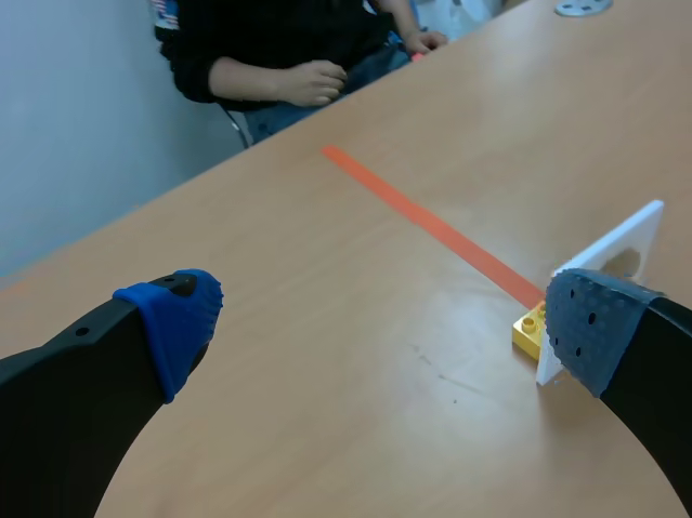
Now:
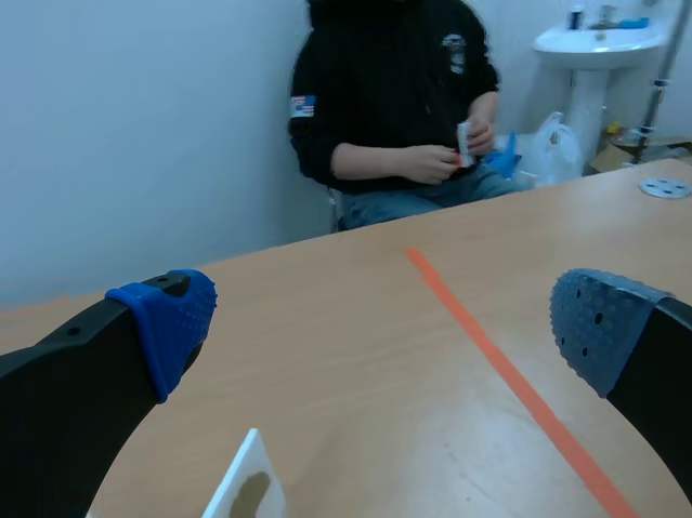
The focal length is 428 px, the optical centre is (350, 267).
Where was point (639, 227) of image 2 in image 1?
[566, 55]
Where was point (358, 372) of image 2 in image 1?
[301, 300]
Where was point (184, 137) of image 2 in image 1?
[26, 92]
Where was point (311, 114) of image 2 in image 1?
[175, 26]
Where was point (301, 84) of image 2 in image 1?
out of view
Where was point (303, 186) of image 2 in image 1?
[198, 118]
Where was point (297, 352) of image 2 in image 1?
[226, 299]
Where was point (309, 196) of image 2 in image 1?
[208, 127]
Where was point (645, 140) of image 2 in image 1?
out of view
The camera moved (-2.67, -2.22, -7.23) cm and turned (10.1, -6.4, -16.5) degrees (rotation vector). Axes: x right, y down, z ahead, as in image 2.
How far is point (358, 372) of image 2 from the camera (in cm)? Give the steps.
Match in image 1: (301, 300)
Lens distortion: small
Corrected for the turn = (301, 300) rotated by (-10.1, 6.4, 16.5) degrees = (329, 367)
Disparity in x = 329 - 358 = -29 px
Pixels from centre = 329 - 350 = -21 px
Depth = (focal length × move right - pixels from centre × move ahead) / disparity = (428 × (-2.67) - (-21) × (-7.23)) / (-29) = (-1142.76 - 151.83) / (-29) = -1294.59 / (-29) = 44.6 cm
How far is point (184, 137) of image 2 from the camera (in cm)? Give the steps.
Match in image 1: (26, 92)
Lens distortion: small
Corrected for the turn = (26, 92) rotated by (-10.1, 6.4, 16.5) degrees = (156, 116)
Disparity in x = 156 - 184 = -28 px
Pixels from centre = 156 - 350 = -194 px
Depth = (focal length × move right - pixels from centre × move ahead) / disparity = (428 × (-2.67) - (-194) × (-7.23)) / (-28) = (-1142.76 - 1402.62) / (-28) = -2545.38 / (-28) = 90.9 cm
